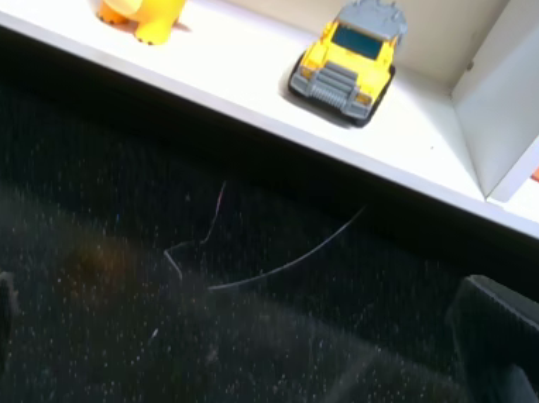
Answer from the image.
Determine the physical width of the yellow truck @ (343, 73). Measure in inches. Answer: 2.2 in
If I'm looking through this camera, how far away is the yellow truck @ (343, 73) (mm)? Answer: 291 mm
